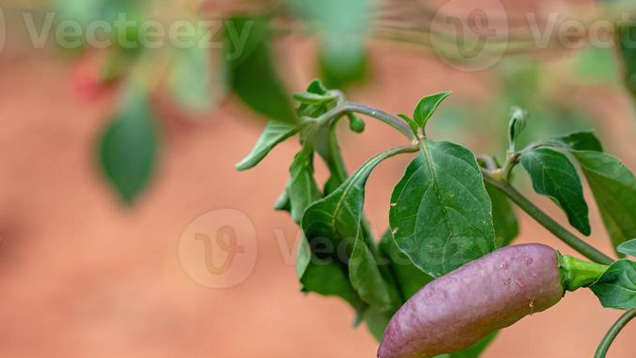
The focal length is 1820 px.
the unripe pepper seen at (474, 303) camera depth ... 0.35 metres.
